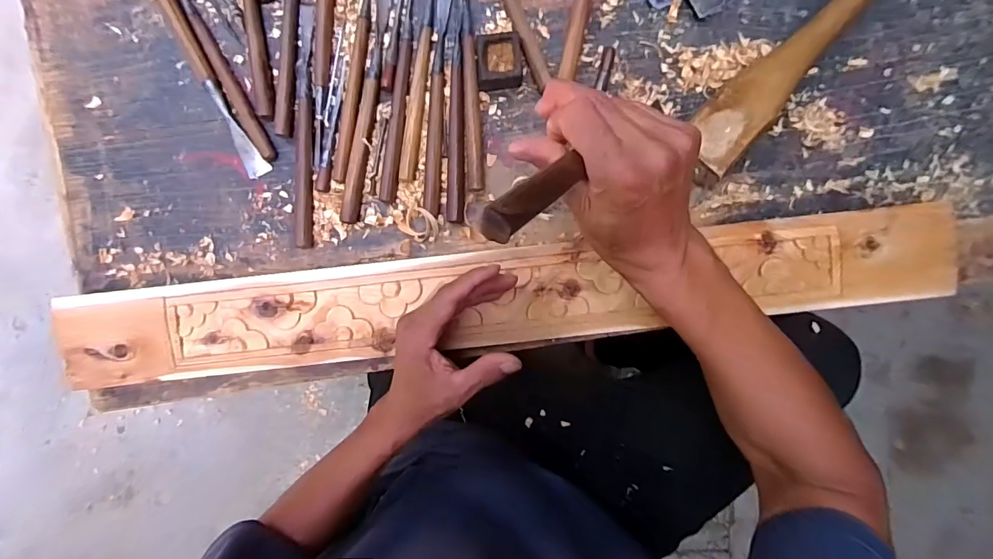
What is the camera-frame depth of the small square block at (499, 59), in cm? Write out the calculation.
Edge pixels: (499, 33), (499, 90)
Actual span across the line of sight ≈ 5.9 cm
Span in the image = 90 − 33 = 57 px
Focal length ≈ 440 px
Distance from the camera = focal length × actual span / span in the image = 440 × 5.9 / 57 = 45.5 cm
